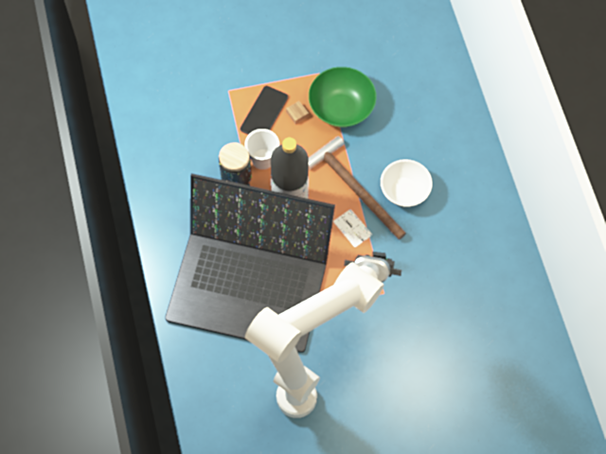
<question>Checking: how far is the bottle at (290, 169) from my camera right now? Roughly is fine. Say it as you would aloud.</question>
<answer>Two hundred seventy-one centimetres</answer>
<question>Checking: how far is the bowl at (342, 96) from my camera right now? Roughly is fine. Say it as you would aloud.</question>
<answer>Three hundred seven centimetres</answer>
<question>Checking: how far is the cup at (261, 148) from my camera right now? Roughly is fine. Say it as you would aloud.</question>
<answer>Three hundred centimetres</answer>
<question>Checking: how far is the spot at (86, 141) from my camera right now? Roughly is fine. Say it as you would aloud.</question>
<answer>Three hundred twenty-three centimetres</answer>
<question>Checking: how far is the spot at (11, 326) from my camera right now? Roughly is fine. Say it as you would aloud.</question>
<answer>Three hundred fifty-five centimetres</answer>
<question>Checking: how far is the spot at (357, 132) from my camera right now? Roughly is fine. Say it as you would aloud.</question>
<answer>Three hundred three centimetres</answer>
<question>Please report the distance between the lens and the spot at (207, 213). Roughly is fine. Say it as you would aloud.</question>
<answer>Two hundred eighty-three centimetres</answer>
